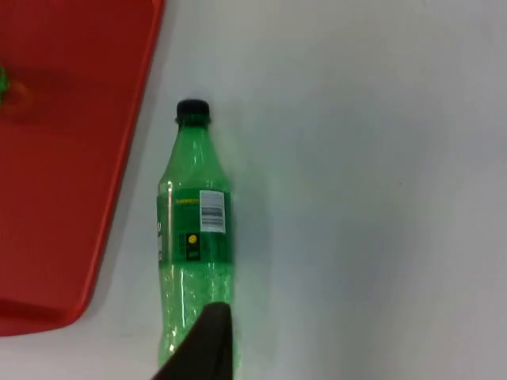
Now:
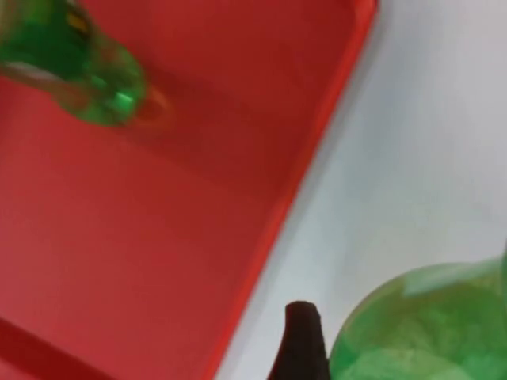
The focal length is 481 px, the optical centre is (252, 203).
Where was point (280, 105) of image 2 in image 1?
[102, 68]
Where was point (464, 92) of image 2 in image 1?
[230, 28]
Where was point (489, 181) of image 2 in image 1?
[262, 84]
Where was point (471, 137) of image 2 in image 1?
[242, 57]
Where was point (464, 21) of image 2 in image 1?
out of view
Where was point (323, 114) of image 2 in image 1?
[135, 66]
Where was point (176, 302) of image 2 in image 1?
[54, 232]
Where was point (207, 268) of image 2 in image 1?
[73, 200]
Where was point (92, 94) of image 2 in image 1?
out of view
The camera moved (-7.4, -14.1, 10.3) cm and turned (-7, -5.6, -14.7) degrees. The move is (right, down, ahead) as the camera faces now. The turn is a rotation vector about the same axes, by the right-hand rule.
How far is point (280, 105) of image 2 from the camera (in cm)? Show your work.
In image 1: (102, 68)
Lens distortion: small
Without the rotation = (102, 68) rotated by (7, 5.6, 14.7) degrees = (193, -23)
Shift in y = -23 - 105 = -128 px
Pixels from centre = -23 - 203 = -226 px
Depth = (focal length · move down - pixels from centre · move ahead) / shift = (481 · (-14.1) - (-226) · 10.3) / (-128) = (-6782.1 - (-2327.8)) / (-128) = -4454.3 / (-128) = 34.8 cm
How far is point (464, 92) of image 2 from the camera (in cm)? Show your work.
In image 1: (230, 28)
Lens distortion: small
Without the rotation = (230, 28) rotated by (7, 5.6, 14.7) degrees = (332, -36)
Shift in x = 332 - 464 = -132 px
Pixels from centre = 332 - 252 = 80 px
Depth = (focal length · move right - pixels from centre · move ahead) / shift = (481 · (-7.4) - 80 · 10.3) / (-132) = (-3559.4 - 824) / (-132) = -4383.4 / (-132) = 33.2 cm
